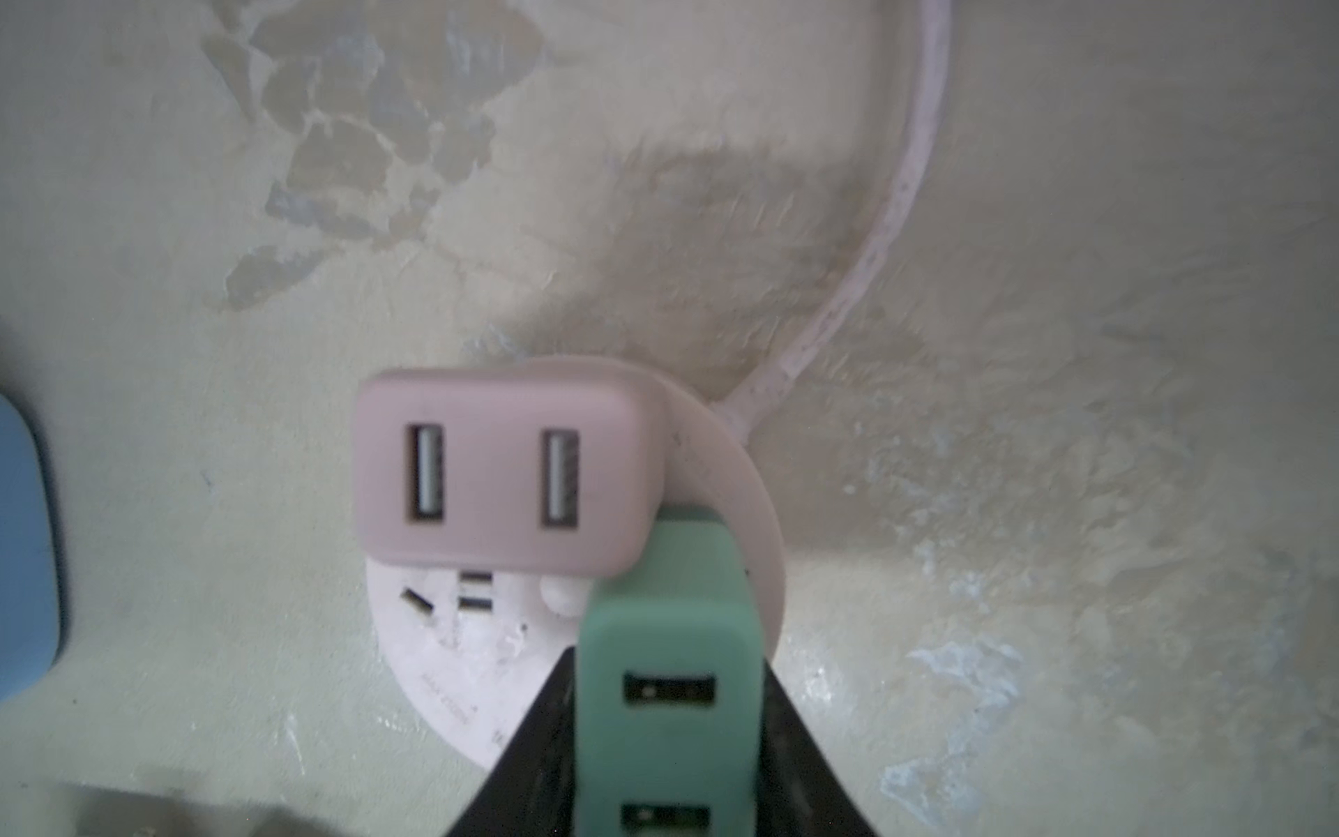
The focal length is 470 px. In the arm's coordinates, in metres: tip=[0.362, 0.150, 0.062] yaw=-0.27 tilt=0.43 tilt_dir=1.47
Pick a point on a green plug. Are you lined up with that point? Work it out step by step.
Green plug: at (670, 652)
Where the gripper would land: (656, 682)
Offset right in the image ≈ 0.004 m
Offset up in the image ≈ 0.022 m
Image right, in the arm's axes = (cos(yaw), sin(yaw)) = (cos(-0.27), sin(-0.27)) = (0.964, -0.267)
Image up, in the arm's axes = (-sin(yaw), cos(yaw)) = (0.267, 0.964)
Move = offset right * image right + offset up * image up = 0.004 * (0.964, -0.267) + 0.022 * (0.267, 0.964) = (0.010, 0.020) m
Goal = tip + move = (0.362, 0.150) + (0.010, 0.020) = (0.372, 0.170) m
Distance to move = sqrt(0.010^2 + 0.020^2) = 0.022 m
Lined up (within 0.02 m)? 0.022 >= 0.02, so no
